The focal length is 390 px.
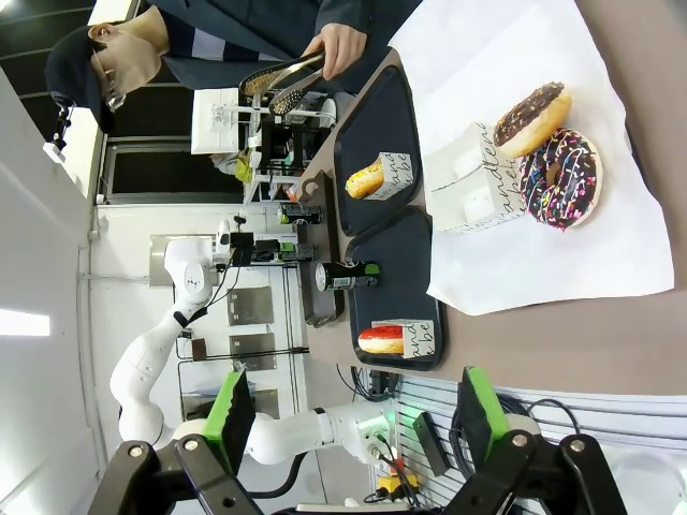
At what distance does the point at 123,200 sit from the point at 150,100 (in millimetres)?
1147

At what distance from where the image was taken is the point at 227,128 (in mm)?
2352

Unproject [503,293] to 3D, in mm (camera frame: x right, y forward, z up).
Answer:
(177, 392, -25)

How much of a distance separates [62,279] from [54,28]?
103.42 inches

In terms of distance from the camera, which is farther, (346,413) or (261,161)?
(261,161)

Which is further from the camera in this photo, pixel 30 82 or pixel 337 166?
pixel 30 82

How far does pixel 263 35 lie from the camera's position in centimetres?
60.0

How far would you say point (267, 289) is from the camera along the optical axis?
3.893 metres

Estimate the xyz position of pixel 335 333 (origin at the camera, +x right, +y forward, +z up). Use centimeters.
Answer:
(-0.6, 92.8, -15.2)

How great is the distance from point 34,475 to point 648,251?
318.6 centimetres

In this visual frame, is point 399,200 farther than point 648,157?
Yes

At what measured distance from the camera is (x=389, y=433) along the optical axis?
0.950 meters

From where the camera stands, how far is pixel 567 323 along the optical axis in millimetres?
327

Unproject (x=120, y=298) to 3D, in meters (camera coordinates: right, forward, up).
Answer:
(-2.153, 3.479, -0.289)

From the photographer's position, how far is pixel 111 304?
11.299ft

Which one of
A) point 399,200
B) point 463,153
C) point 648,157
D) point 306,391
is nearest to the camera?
point 648,157

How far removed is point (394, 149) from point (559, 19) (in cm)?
36.5

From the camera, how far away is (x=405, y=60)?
0.529 meters

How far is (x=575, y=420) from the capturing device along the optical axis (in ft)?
1.329

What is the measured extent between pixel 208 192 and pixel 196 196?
0.130 m

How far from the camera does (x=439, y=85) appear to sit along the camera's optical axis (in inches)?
18.45

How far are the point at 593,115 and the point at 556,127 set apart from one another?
0.044m

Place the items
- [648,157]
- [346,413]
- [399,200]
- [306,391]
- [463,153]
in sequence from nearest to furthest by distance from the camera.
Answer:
[648,157], [463,153], [399,200], [346,413], [306,391]
